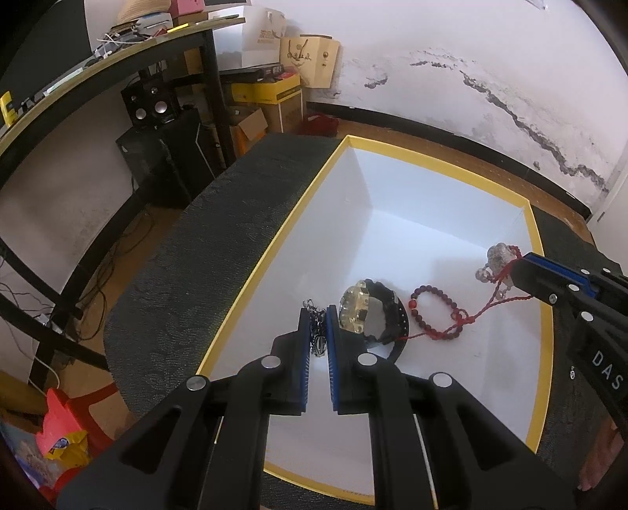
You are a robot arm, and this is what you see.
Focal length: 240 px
Can you measure pixel (x=178, y=275) to pixel (x=464, y=161)? (in m) -> about 1.573 meters
Can you measure pixel (x=458, y=385) to pixel (x=411, y=178)? (in m) -> about 0.248 meters
Can you measure pixel (x=516, y=219) to pixel (x=362, y=390)? (in m) -> about 0.293 meters
